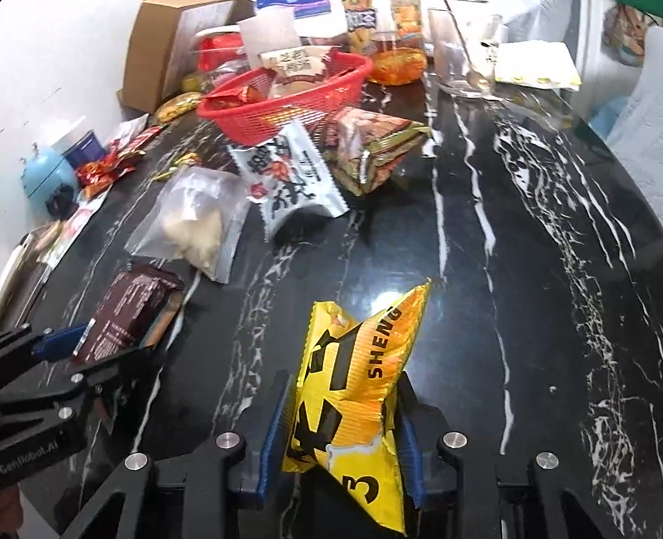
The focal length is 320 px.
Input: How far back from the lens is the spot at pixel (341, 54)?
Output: Roughly 11.9 inches
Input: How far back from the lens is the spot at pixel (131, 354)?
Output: Roughly 5.7 inches
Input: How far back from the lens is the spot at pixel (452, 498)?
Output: Roughly 2.2 inches
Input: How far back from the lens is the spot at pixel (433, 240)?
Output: Roughly 7.0 inches
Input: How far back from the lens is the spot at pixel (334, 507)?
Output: Roughly 3.9 inches
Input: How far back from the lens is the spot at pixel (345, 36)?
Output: Roughly 15.7 inches
